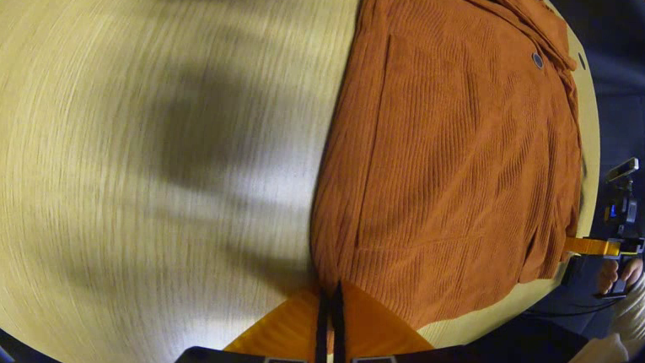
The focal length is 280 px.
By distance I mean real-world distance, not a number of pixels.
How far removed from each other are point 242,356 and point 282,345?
0.063 ft

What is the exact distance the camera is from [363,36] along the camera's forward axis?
0.427 feet

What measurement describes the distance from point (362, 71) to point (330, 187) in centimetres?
7.3

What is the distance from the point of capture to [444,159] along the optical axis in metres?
0.16

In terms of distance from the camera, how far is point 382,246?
148mm

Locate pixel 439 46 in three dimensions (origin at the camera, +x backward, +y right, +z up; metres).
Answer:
(-0.157, 0.083, 0.109)

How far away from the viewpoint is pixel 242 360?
2.54 inches

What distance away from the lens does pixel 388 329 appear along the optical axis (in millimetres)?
92

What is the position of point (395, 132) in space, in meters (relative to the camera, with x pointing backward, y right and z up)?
(-0.149, 0.042, 0.032)

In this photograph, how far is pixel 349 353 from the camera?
0.08 metres

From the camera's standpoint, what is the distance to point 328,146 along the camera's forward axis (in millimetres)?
135

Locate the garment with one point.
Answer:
(459, 146)

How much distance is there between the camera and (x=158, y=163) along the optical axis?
0.341ft

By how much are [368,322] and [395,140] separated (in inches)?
4.31
